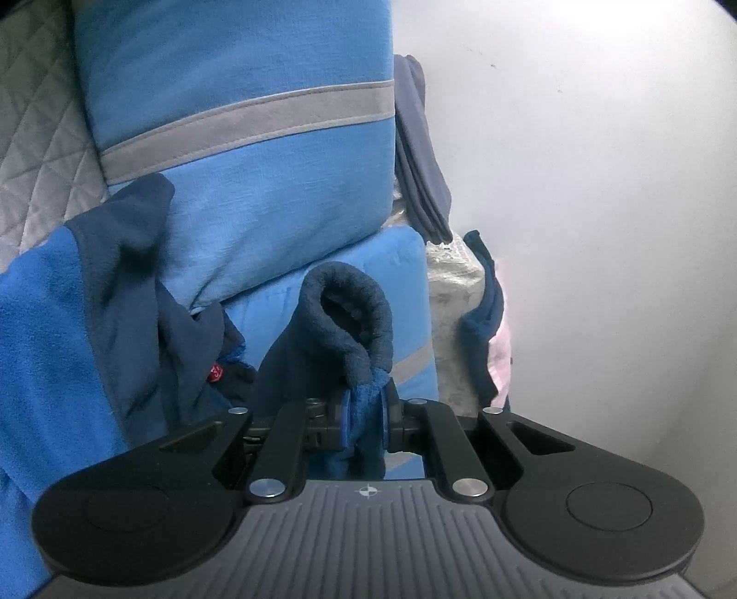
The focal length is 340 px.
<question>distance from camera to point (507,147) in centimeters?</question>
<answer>Around 61.2 cm</answer>
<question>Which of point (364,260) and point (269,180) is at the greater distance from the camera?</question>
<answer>Point (364,260)</answer>
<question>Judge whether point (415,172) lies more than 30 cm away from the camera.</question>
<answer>Yep</answer>
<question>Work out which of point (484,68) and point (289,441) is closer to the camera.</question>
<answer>Point (289,441)</answer>
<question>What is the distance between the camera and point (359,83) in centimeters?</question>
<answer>Around 28.3 cm</answer>
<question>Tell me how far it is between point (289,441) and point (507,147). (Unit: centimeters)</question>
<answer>Around 71.8 cm</answer>
